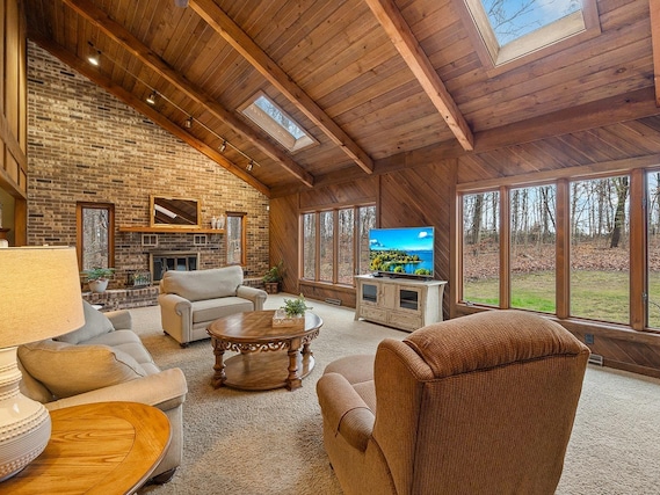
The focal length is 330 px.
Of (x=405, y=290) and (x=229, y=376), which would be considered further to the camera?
(x=405, y=290)

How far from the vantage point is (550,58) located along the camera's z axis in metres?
3.09

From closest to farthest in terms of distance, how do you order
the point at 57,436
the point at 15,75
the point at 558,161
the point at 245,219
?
the point at 57,436
the point at 558,161
the point at 15,75
the point at 245,219

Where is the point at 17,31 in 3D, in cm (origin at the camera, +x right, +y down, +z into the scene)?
(-425, -295, 460)

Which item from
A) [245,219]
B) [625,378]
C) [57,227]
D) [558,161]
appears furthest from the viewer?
[245,219]

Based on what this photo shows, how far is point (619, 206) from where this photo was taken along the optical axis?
10.9 ft

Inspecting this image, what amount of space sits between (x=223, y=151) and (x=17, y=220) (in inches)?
147

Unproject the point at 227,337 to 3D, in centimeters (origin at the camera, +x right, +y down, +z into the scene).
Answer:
(-85, 75, 276)

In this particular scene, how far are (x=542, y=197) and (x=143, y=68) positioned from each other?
264 inches

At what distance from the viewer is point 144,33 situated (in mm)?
4878

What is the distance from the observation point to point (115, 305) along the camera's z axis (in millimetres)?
6175

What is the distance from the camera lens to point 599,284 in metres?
3.46

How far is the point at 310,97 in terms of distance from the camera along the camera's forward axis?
4764mm

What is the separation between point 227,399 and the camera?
2649mm

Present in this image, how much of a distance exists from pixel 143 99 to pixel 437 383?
7.95 metres

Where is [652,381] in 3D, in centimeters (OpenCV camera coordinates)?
(292, 122, 289)

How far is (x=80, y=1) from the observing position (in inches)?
180

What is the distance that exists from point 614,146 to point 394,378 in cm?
379

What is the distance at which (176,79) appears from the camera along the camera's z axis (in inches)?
212

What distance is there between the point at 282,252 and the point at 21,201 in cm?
479

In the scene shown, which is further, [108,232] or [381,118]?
[108,232]

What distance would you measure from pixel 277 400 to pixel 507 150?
3832 mm

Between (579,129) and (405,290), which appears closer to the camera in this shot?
(579,129)
